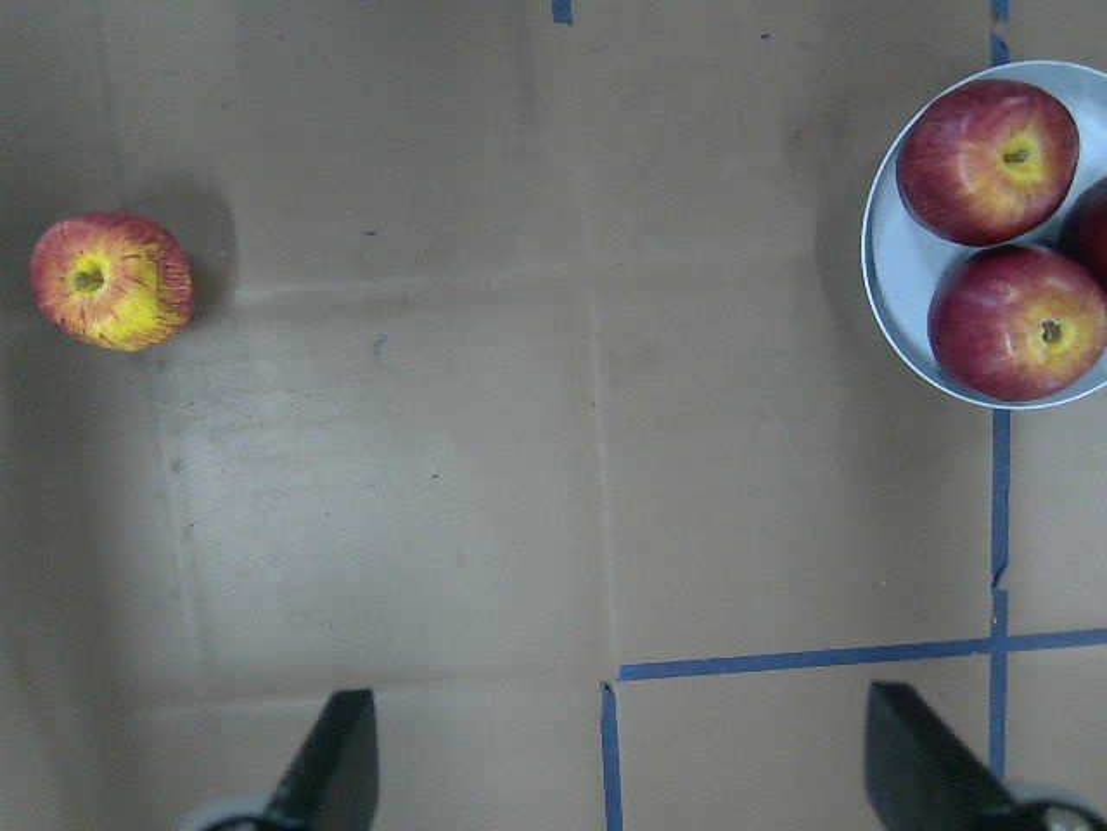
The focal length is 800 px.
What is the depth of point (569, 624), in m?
0.472
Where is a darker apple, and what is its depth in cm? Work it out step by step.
Pixel: (986, 168)
Opposite edges: (907, 134), (1067, 188)
Size in the image = √((1067 - 907)² + (188 - 134)²) = 169 px
True size ≈ 7.7 cm
Depth = focal length × true size / size in the image = 800 × 7.7 / 169 = 36.4 cm
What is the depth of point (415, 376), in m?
0.452
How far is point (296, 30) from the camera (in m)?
0.427
